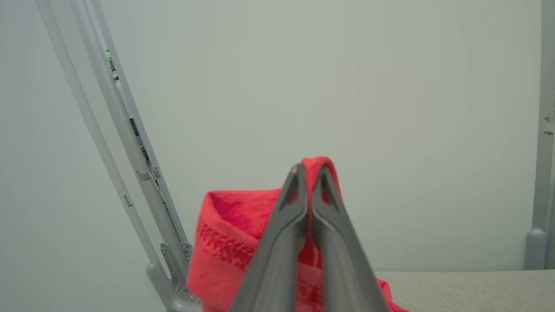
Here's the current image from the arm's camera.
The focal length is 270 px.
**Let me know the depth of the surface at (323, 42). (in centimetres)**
Estimated at 55.7 centimetres.

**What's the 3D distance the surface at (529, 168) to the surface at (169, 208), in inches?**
I get 37.6 inches.

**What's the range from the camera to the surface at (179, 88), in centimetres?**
71.4 centimetres.

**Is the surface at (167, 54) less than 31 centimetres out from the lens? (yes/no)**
no

